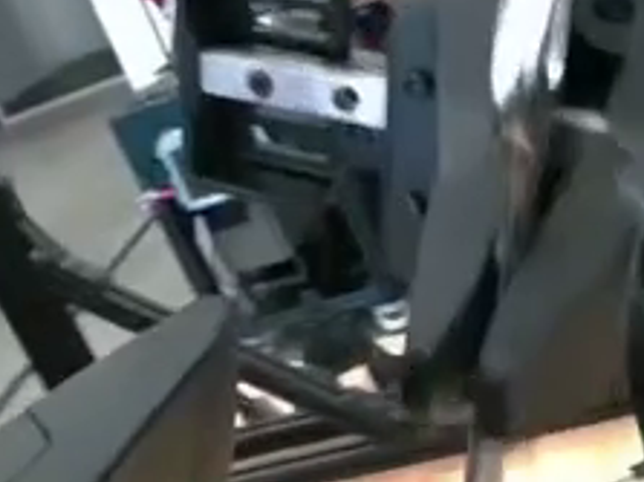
what is distance of pixel <215, 18> to the camera
Write numbers in words.
Twenty centimetres.

Tell me the distance between the camera and pixel <567, 258>. Write numbers in words.
Eleven centimetres.

please estimate depth for pixel <163, 180>
Write numbers in words.
Two hundred seventy-two centimetres.

what's the real distance pixel <163, 180> to pixel <567, 258>
Write numbers in words.
Two hundred sixty-six centimetres.

How far is it from pixel <215, 18> over to pixel <454, 134>? Write numbers in words.
Eight centimetres.

